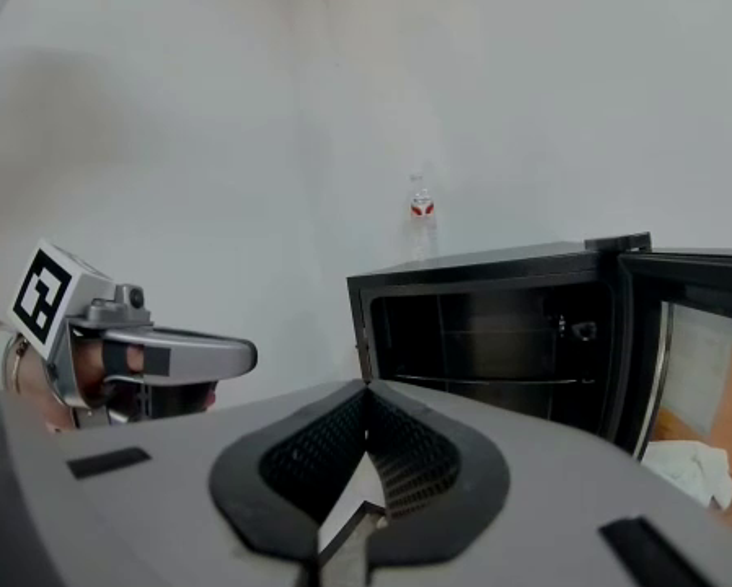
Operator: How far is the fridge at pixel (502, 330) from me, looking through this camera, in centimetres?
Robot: I'd estimate 56 cm.
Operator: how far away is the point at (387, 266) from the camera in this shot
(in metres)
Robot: 0.73 m, roughly.
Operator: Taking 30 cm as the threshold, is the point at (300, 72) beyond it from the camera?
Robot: yes
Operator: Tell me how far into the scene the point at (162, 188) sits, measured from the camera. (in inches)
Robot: It's about 16 in away.
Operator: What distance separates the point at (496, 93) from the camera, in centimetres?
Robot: That's 46 cm.
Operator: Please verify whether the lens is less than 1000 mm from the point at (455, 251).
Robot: yes
